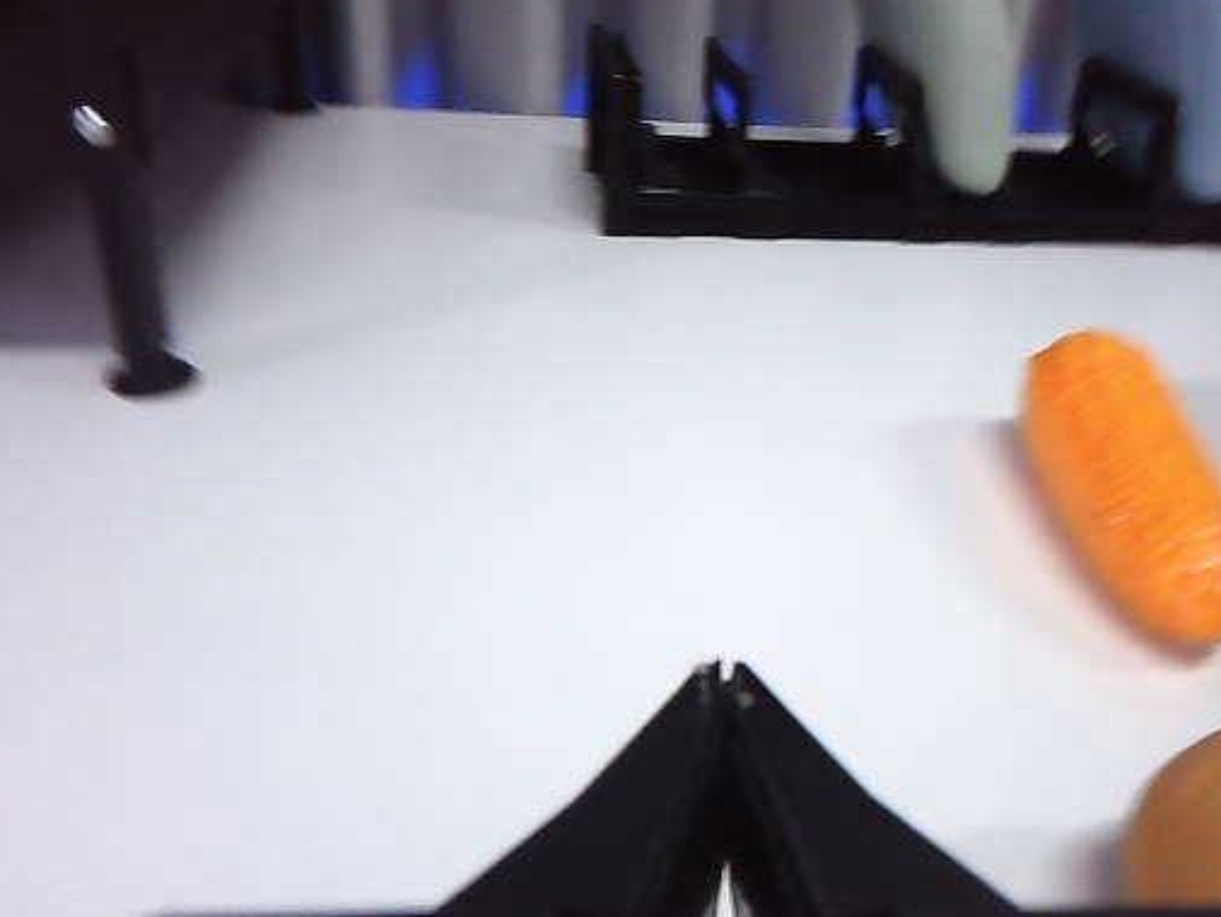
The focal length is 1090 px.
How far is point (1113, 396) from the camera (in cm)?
35.4
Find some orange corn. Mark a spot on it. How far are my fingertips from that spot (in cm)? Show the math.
Where the fingertips would meet: at (722, 701), depth ≈ 13.3 cm
Orange corn: at (1130, 483), depth ≈ 32.5 cm
Ahead = object depth − fingertip depth = 32.5 − 13.3 = 19.2 cm
Right of the fingertips ≈ 12.0 cm
Down from the fingertips ≈ -2.6 cm
Distance = √(ahead² + right² + down²) = √(19.2² + 12.0² + (-2.6)²) = 22.8 cm
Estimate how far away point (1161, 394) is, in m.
0.360
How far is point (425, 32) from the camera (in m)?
0.731
